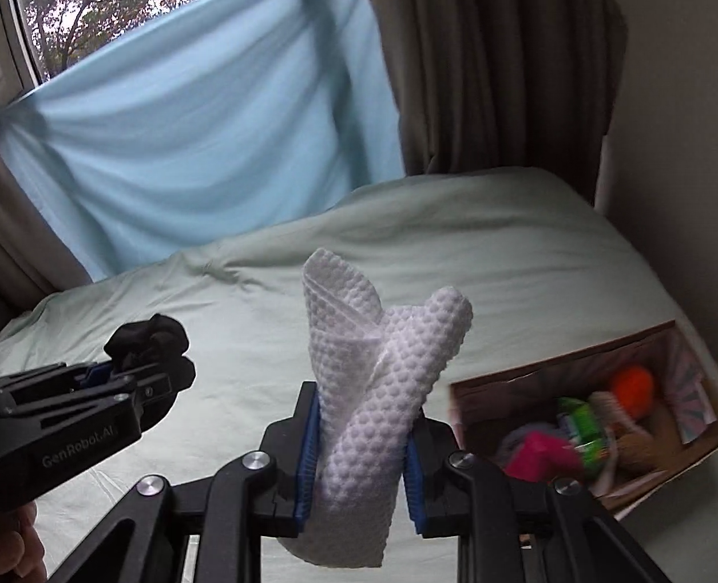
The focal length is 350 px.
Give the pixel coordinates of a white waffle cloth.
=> 377,371
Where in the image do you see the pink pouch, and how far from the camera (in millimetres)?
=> 540,455, 236 mm
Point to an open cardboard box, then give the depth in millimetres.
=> 526,377, 315 mm
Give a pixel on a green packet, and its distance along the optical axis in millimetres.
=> 583,422, 286 mm
